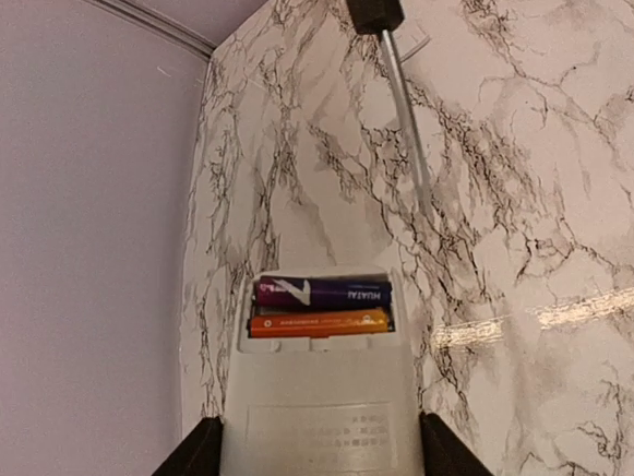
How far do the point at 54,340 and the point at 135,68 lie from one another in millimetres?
499

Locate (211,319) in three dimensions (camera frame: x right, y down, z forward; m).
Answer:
(-0.136, 0.104, 0.454)

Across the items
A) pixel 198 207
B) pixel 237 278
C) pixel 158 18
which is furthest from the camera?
pixel 158 18

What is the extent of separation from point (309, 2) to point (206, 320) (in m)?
0.48

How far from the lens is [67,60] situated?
0.49 m

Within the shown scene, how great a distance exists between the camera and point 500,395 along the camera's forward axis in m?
0.21

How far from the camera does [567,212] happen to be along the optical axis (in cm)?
20.3

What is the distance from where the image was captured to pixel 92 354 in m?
0.42

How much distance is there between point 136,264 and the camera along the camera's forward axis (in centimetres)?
51.2

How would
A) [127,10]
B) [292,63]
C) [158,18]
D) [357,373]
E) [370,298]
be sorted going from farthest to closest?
1. [158,18]
2. [127,10]
3. [292,63]
4. [370,298]
5. [357,373]

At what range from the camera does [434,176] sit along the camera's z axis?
28.1 cm

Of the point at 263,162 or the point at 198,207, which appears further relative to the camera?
the point at 198,207

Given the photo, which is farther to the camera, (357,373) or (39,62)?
(39,62)

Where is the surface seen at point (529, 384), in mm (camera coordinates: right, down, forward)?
(135, 92, 195)

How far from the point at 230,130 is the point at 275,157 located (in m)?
0.14

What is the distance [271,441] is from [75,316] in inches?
18.35

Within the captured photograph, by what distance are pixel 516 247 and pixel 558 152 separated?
7.4 cm

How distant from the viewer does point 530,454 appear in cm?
18.0

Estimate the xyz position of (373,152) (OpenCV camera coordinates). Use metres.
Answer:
(0.052, -0.079, 0.331)

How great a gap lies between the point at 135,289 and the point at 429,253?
1.403ft

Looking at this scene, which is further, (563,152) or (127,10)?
(127,10)

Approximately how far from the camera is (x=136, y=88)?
58.5cm

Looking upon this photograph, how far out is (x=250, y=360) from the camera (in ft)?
0.33
